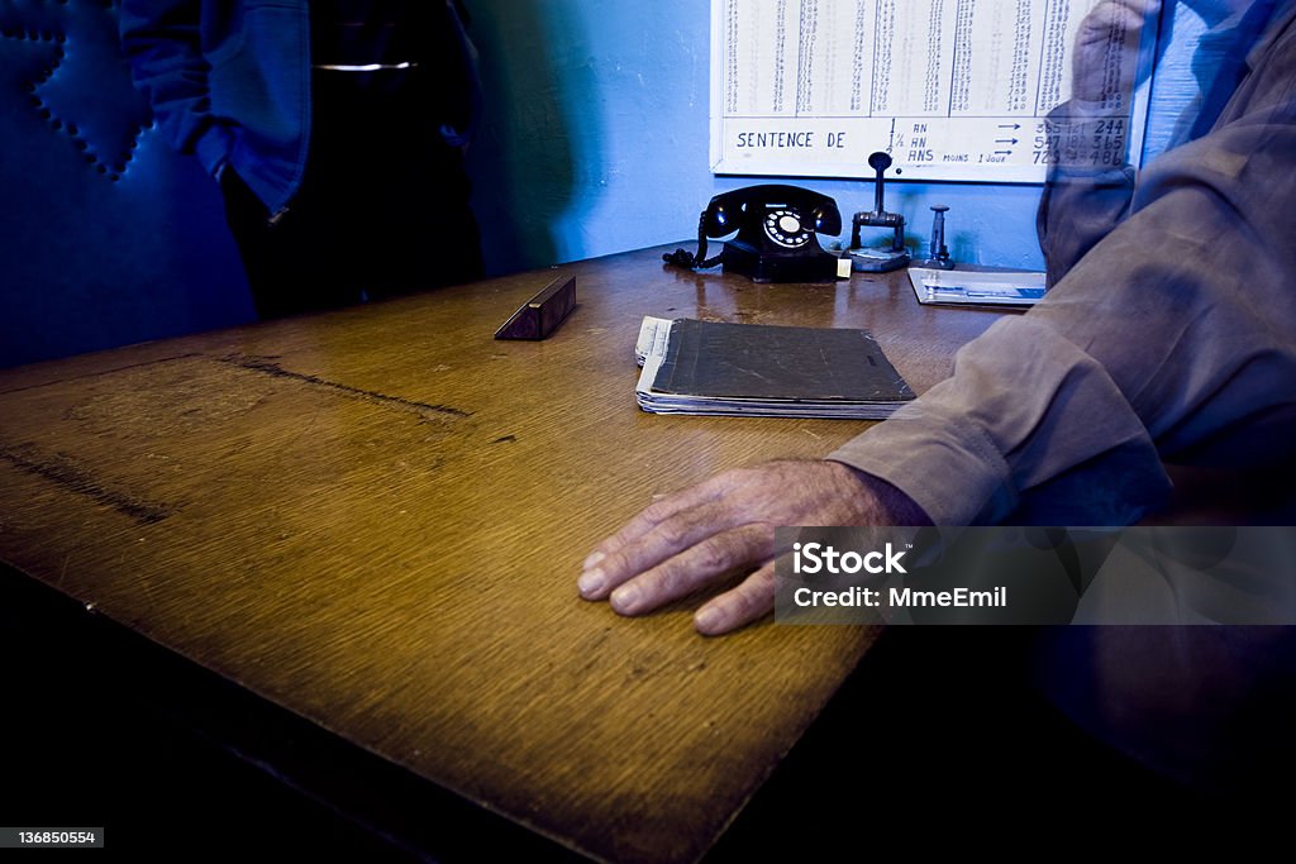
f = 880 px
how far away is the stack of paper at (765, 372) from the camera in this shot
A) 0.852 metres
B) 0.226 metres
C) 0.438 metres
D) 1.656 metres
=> A)
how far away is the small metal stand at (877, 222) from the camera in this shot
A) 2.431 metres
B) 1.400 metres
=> B)
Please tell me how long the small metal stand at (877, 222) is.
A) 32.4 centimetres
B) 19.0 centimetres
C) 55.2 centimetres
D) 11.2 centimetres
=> B)
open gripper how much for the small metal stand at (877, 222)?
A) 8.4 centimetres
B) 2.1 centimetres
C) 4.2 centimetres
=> A)
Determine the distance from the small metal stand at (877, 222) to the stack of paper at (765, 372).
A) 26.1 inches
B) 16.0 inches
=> A)
